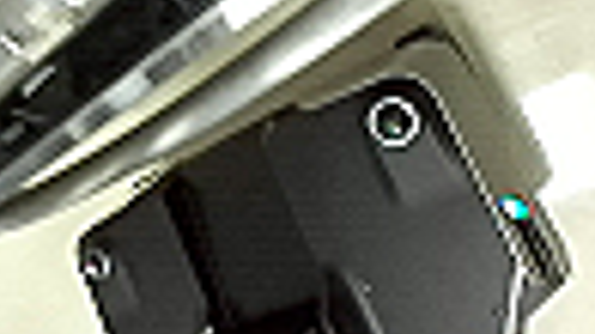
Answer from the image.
What's the distance to pixel (506, 294) from the camera position (metres)? Reply in plain English. -> Looks like 0.586 meters.
camera to pixel (567, 203) distance pls
Report lengths in metres. Reply in plain English. -> About 0.824 meters from the camera.
What's the depth of pixel (476, 221) in this frame (metres)? Reply in plain English. -> Approximately 0.586 meters.
Pixel (361, 330) and pixel (494, 9): which one is nearer to the camera? Reply in plain English. -> Pixel (361, 330) is nearer.
If I'm looking through this camera, how far away is pixel (500, 270) (metres)? Reply in plain English. -> It's roughly 0.584 meters from the lens.
